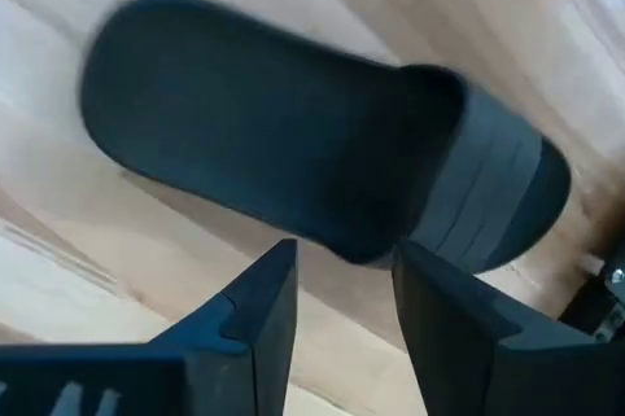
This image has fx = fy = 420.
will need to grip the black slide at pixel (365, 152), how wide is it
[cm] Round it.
9
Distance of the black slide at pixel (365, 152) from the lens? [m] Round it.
0.21
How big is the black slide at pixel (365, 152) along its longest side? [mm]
254
